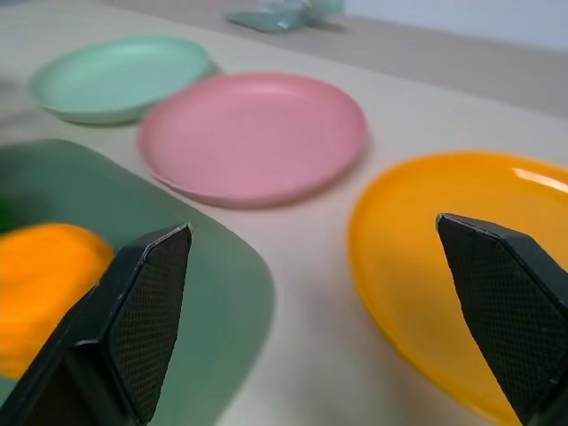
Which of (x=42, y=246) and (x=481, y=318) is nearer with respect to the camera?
(x=481, y=318)

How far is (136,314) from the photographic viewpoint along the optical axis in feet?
0.213

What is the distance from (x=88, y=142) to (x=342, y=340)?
11.36 inches

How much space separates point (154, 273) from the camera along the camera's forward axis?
74mm

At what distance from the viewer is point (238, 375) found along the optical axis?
0.172 meters

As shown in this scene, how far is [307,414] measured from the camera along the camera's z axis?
159 mm

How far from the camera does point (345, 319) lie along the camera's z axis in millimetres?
192

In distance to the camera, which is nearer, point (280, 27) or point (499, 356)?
point (499, 356)

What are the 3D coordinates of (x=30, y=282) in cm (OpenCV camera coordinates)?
(-10.5, 3.0, 14.6)

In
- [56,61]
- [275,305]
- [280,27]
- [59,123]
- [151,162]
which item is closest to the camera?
[275,305]

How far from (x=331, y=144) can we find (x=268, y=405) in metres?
0.209

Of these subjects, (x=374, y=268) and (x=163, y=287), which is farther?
(x=374, y=268)

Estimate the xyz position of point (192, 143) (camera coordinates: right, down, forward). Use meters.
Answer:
(-0.078, -0.062, 0.314)

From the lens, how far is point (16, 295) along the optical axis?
142mm

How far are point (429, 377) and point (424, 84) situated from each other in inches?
13.24

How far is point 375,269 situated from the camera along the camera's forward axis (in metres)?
0.208

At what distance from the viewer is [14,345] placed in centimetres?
14.1

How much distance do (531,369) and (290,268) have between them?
0.519 feet

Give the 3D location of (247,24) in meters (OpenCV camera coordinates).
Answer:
(-0.051, -0.293, 0.543)

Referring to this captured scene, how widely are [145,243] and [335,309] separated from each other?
142mm

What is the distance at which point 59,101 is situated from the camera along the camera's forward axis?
1.249 feet

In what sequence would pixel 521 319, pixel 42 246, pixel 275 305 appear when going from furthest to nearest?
pixel 275 305 → pixel 42 246 → pixel 521 319

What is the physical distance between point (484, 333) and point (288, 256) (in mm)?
151
